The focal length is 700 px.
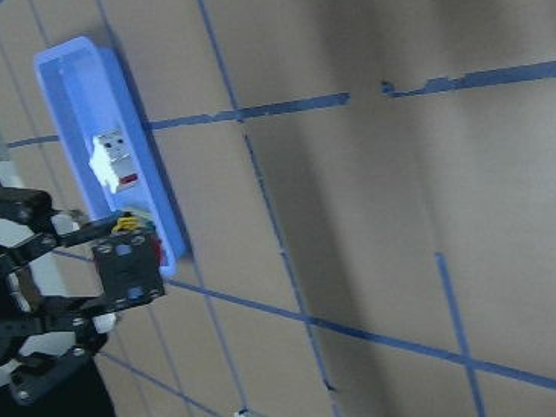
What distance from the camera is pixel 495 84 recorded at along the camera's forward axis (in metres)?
0.456

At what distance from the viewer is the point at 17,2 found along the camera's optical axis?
115.0cm

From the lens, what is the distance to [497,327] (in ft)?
1.787

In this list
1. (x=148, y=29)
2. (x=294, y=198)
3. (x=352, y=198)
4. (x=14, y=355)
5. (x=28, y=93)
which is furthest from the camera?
(x=28, y=93)

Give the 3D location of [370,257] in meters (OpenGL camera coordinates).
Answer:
(0.086, -0.046, -0.646)

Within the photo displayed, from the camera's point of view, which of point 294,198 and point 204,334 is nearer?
point 294,198

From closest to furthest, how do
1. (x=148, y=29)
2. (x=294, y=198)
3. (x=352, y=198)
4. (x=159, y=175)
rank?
(x=352, y=198) → (x=294, y=198) → (x=148, y=29) → (x=159, y=175)

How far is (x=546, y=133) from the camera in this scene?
0.438 m

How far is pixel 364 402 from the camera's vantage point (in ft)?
2.486

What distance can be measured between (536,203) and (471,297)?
12.0 cm

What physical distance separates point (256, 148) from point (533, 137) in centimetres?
34.4

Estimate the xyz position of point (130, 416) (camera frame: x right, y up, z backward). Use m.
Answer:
(-0.321, -0.456, -1.601)

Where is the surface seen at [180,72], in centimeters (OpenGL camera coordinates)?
(-10.8, 15.3, -80.4)

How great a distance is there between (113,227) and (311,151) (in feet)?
0.871

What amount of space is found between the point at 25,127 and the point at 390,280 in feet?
3.174

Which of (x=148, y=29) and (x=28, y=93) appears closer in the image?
(x=148, y=29)

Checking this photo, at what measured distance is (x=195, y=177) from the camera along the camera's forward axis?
0.877 metres

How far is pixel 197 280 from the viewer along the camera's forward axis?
100.1 cm

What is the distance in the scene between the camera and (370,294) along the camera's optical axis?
67.0 centimetres

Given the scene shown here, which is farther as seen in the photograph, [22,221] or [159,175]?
[159,175]

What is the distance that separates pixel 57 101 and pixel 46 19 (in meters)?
0.122

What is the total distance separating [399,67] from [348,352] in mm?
343

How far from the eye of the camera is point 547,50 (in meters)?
0.414
